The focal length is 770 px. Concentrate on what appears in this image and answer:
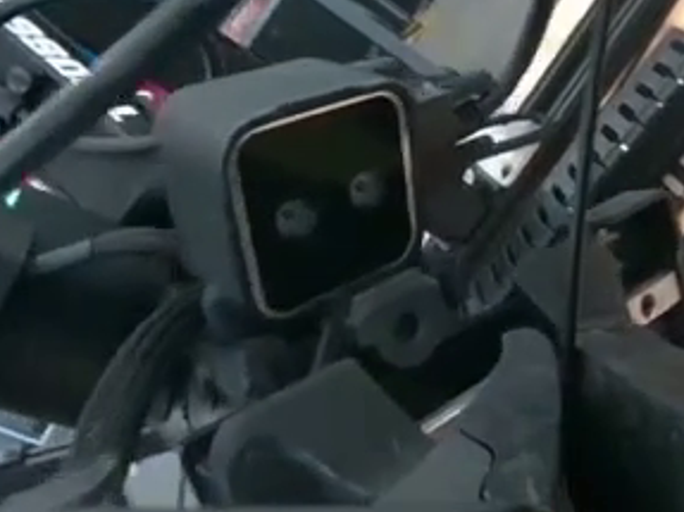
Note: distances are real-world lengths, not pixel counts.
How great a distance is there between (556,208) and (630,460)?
1.167 feet

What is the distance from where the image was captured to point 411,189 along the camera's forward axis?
176 millimetres

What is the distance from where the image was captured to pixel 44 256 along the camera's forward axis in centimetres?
20.4

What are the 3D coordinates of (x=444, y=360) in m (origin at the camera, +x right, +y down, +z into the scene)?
(0.023, 0.023, 0.173)

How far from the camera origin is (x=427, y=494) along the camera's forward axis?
0.203ft

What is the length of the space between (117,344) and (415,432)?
107mm

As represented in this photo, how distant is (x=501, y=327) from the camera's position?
0.176 meters

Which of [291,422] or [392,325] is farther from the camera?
[392,325]

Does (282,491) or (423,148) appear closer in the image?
(282,491)

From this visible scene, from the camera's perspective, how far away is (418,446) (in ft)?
0.420

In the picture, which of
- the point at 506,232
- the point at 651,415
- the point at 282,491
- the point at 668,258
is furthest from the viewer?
the point at 506,232

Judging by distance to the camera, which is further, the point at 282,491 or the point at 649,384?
the point at 282,491

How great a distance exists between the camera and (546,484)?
0.063 meters

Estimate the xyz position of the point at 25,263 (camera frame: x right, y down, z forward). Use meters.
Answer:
(-0.074, 0.001, 0.199)

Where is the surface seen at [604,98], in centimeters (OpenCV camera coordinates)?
(18.2, -11.0, 51.3)

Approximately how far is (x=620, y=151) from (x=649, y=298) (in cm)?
20.5

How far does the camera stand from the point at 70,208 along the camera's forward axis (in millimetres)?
211

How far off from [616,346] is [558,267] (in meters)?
0.068

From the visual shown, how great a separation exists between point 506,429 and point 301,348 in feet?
0.336

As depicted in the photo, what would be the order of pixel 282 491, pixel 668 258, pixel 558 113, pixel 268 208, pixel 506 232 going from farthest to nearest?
pixel 558 113 > pixel 506 232 > pixel 668 258 > pixel 268 208 > pixel 282 491

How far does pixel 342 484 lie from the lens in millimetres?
122

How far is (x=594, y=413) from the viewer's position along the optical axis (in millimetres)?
82

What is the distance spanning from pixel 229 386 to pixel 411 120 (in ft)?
0.237
